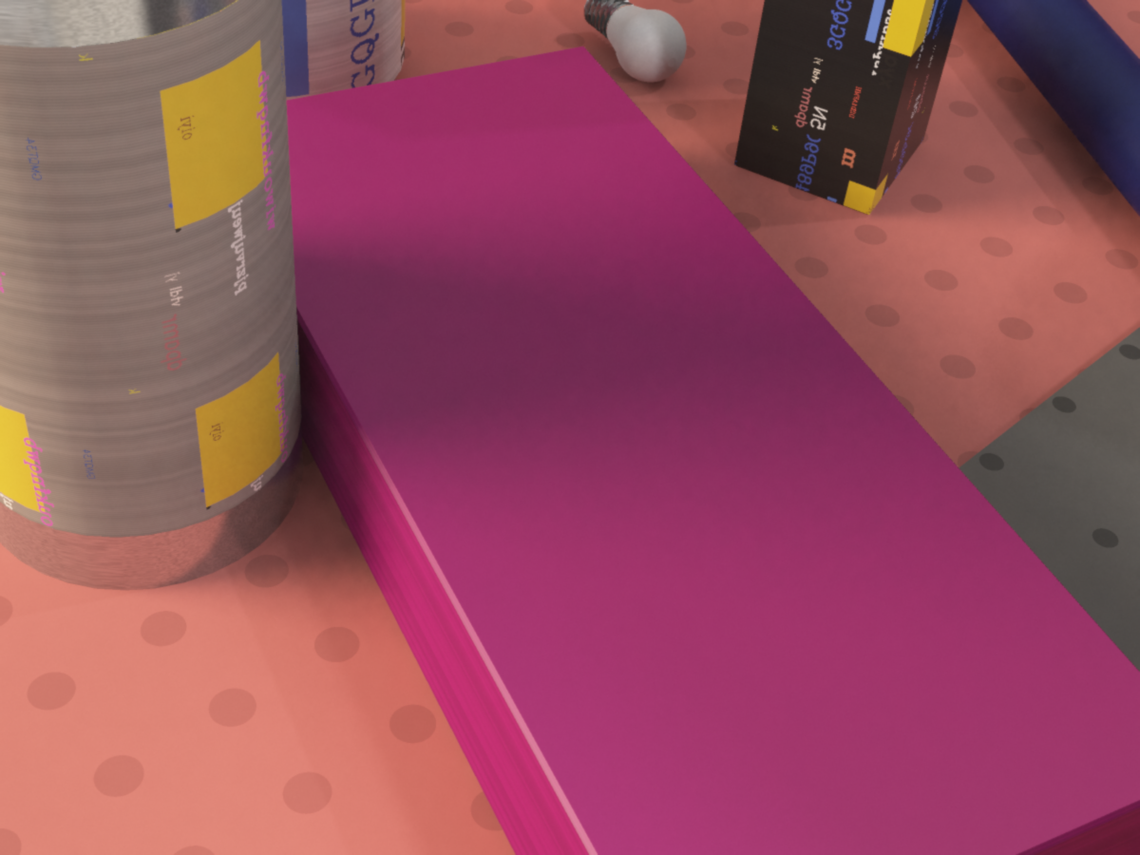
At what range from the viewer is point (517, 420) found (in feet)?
0.955

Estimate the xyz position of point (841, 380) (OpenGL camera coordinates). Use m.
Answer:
(0.053, 0.009, -0.307)

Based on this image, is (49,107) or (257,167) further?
(257,167)

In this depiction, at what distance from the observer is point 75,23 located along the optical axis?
0.217m

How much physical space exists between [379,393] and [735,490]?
68 millimetres

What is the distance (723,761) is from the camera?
241 millimetres

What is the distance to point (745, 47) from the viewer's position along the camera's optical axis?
461 mm

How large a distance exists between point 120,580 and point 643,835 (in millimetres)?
119

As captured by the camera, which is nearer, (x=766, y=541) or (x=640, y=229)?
(x=766, y=541)

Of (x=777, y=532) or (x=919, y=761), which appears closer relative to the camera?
(x=919, y=761)

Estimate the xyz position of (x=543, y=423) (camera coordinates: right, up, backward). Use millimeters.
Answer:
(-5, 1, -291)

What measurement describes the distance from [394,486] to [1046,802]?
11.9cm

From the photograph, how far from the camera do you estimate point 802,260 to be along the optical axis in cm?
39.0

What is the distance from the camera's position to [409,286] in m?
0.316

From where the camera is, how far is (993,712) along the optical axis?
0.252 metres

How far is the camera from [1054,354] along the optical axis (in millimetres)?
371

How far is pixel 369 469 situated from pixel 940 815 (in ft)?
0.381
